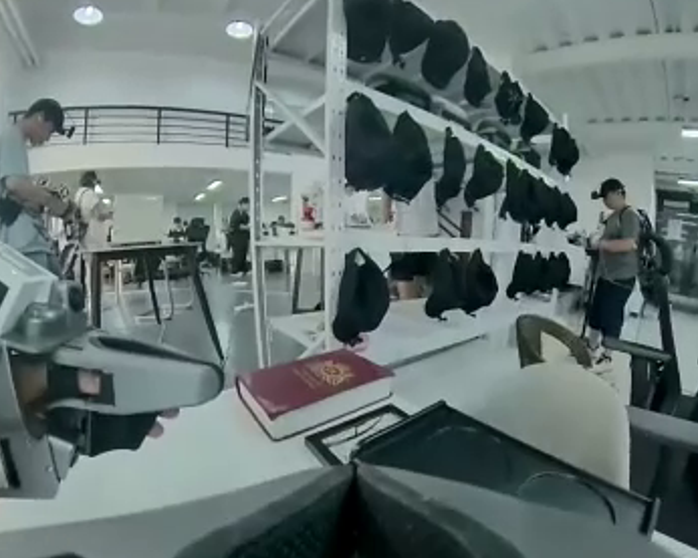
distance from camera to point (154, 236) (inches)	59
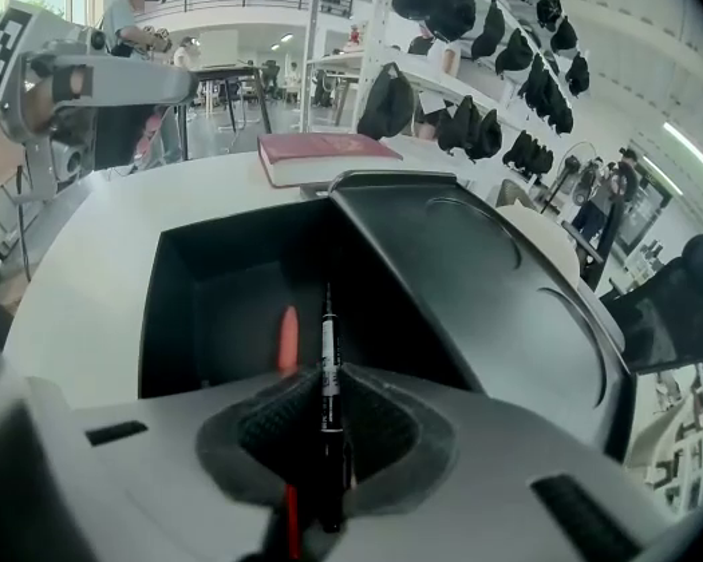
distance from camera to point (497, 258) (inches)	5
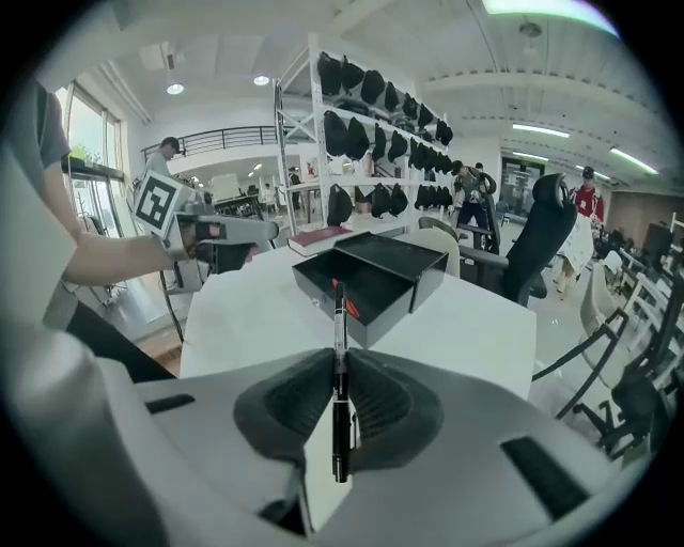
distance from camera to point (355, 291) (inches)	14
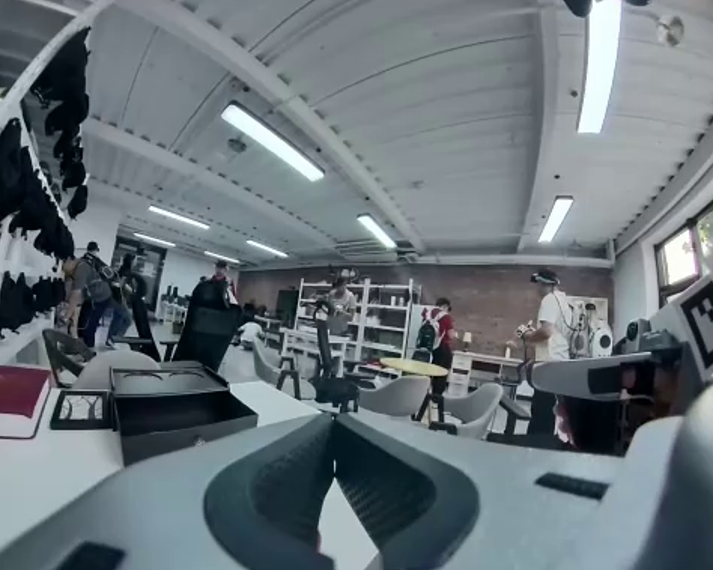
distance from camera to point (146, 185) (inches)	110
